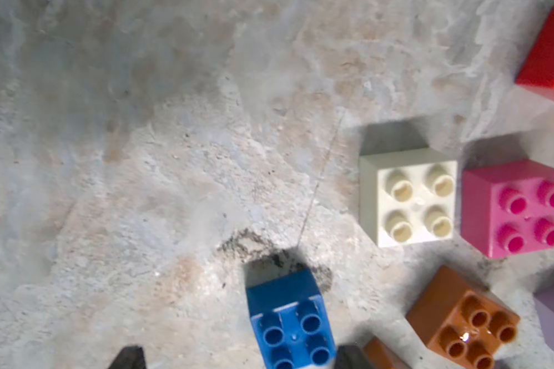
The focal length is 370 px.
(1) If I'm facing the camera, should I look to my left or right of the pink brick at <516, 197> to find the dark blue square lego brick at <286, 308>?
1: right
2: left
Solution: 1
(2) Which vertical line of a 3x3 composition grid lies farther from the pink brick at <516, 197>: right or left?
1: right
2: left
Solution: 2
